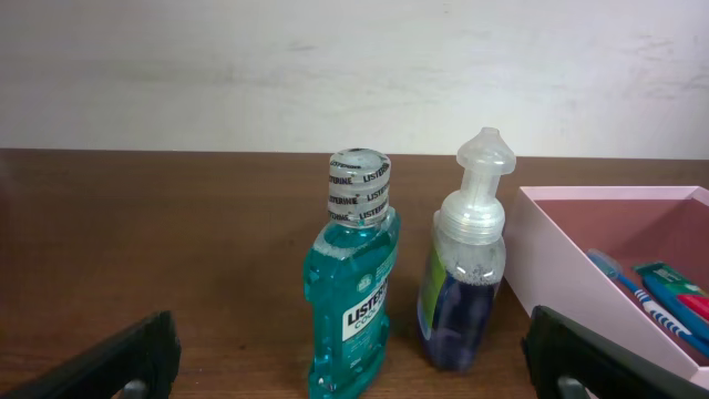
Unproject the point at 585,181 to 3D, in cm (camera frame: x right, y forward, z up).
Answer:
(36.9, 57.3, 3.0)

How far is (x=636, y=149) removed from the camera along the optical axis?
2.156 feet

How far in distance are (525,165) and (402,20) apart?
31.5cm

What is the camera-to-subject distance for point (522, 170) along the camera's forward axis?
0.601 meters

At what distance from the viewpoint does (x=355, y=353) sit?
0.724 feet

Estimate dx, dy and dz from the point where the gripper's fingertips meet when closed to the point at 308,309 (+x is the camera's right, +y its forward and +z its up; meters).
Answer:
(-0.041, 0.225, -0.064)

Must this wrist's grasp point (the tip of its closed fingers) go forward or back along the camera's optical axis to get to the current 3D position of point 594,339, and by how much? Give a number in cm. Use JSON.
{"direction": "back", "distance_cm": 2.2}

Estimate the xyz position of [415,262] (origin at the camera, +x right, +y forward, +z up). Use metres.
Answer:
(0.064, 0.384, -0.066)

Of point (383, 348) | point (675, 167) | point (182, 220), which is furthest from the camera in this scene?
point (675, 167)

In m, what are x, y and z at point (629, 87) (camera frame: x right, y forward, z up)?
(0.462, 0.600, 0.191)

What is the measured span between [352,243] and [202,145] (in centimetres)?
51.4

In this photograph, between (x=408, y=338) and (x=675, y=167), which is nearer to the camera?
(x=408, y=338)

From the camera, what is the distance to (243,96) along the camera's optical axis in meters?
0.577

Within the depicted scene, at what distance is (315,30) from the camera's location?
0.534 m

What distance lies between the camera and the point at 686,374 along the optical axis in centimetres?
18.3

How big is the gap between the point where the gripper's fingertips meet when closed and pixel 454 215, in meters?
0.155

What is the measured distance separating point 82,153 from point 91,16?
0.214 meters

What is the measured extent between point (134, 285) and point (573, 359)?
1.208ft

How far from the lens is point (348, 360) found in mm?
220

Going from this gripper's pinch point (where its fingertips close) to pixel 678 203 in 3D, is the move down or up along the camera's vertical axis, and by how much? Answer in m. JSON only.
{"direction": "up", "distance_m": 0.030}

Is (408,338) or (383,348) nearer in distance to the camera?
(383,348)

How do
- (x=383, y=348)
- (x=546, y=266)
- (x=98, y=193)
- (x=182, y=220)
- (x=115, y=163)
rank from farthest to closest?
(x=115, y=163) > (x=98, y=193) > (x=182, y=220) > (x=546, y=266) > (x=383, y=348)

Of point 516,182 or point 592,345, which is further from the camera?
point 516,182

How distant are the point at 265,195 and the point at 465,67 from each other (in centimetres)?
37.2

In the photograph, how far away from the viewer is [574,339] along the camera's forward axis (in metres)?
0.075

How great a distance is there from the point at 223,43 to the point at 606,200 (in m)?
0.536

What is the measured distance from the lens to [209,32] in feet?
1.731
